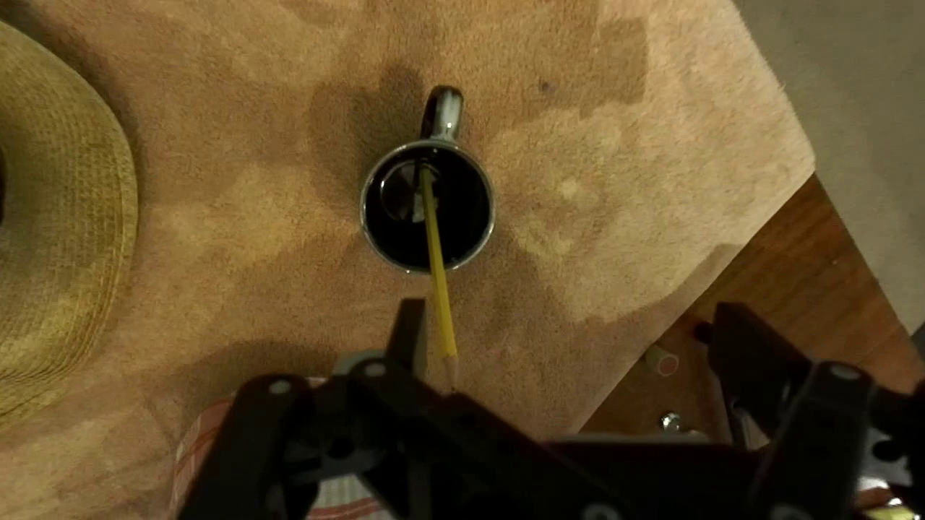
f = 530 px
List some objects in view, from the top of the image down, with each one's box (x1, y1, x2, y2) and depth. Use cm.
- brown towel: [0, 0, 813, 511]; 39.2 cm
- straw hat: [0, 22, 137, 428]; 30.0 cm
- black mug: [361, 86, 494, 272]; 36.2 cm
- shiny metal object: [660, 412, 681, 433]; 45.5 cm

